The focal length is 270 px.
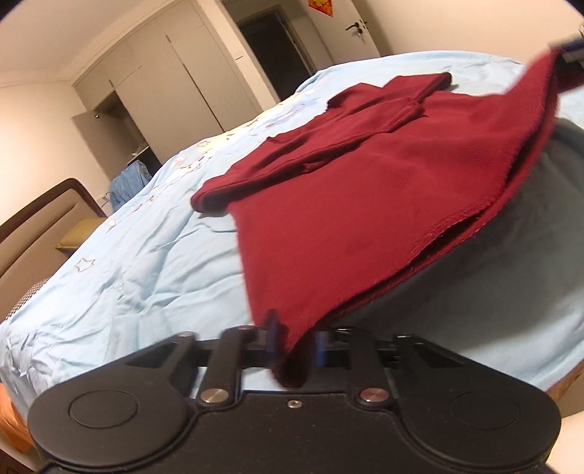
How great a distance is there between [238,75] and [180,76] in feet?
2.10

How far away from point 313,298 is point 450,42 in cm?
221.6

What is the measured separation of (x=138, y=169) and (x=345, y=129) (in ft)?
8.59

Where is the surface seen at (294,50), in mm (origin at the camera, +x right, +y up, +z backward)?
(-10, 3169, -3477)

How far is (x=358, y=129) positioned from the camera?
33.2cm

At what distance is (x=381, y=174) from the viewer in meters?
0.22

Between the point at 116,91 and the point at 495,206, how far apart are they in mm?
3453

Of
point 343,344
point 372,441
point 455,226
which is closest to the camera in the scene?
point 372,441

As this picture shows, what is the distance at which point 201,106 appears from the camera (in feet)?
8.21

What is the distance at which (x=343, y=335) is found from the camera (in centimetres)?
10.1

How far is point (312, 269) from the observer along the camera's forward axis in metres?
0.17

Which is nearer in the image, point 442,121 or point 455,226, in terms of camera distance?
point 455,226

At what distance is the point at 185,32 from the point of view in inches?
80.02

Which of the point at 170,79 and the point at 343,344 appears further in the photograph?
the point at 170,79

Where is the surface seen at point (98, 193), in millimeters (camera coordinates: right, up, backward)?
(-1958, 572, -2166)

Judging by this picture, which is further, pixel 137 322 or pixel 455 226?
pixel 137 322

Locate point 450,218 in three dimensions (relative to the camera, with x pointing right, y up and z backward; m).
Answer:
(0.079, 0.016, -0.123)

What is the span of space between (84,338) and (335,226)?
324mm

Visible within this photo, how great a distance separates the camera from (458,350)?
114 mm

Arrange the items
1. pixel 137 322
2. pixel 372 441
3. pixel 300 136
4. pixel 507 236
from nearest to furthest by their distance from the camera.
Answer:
pixel 372 441 < pixel 507 236 < pixel 137 322 < pixel 300 136

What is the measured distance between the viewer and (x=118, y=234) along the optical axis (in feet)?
2.37

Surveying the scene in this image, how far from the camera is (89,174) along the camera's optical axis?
209.9 cm

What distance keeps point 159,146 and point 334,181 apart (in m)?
3.04
